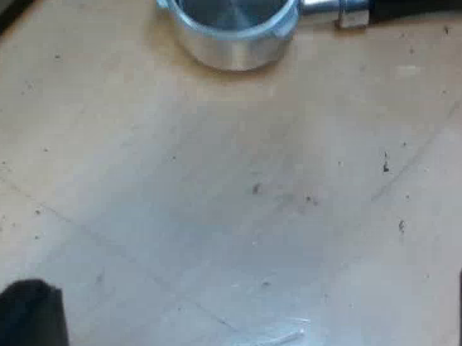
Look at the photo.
Input: How far does the wooden table seen at (212, 205) lie from the point of view of this shot? Round it. Write numbers in words.
Output: Thirty-two centimetres
Input: Estimate how far the wooden table seen at (212, 205) lies from the surface at (272, 112) in the physical scene. Round it. Write numbers in words.
Output: Five centimetres
Input: Check whether the distance from the camera to the surface at (189, 303) is below 40 centimetres.
Output: Yes
Input: The surface at (62, 236): less than 72 centimetres from camera?
Output: Yes
Input: how far between the surface at (66, 210) and the surface at (5, 259)
Round it. Write numbers in words.
Output: Three centimetres
Input: Distance, the surface at (71, 313) to the surface at (22, 129)? Round it. Write numbers in words.
Output: Eight centimetres
